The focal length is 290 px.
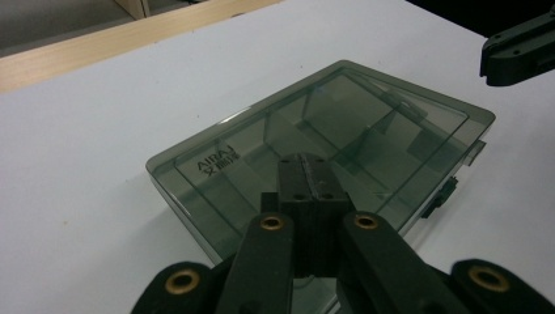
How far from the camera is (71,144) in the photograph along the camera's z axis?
354 mm

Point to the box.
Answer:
(364, 143)

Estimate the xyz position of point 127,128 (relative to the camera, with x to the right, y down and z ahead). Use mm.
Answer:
(-185, -35, 349)

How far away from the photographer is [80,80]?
459mm

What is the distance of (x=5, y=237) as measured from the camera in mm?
279

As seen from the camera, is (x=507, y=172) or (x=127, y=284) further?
(x=507, y=172)

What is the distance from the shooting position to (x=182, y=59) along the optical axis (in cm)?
42.9

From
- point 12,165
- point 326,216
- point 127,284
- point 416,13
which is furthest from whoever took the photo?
point 416,13

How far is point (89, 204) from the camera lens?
28.1 centimetres

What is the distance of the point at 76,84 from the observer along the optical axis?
0.454 m

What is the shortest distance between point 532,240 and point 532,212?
0.028 m

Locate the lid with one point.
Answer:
[367,124]

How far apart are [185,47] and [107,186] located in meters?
0.264

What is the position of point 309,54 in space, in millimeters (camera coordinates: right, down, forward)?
(40, -129, 354)

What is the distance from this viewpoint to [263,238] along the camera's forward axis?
6.9 centimetres

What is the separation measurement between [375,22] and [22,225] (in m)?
0.465

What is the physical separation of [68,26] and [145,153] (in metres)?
1.193

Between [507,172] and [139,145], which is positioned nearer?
[507,172]

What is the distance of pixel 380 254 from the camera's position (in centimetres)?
6.2
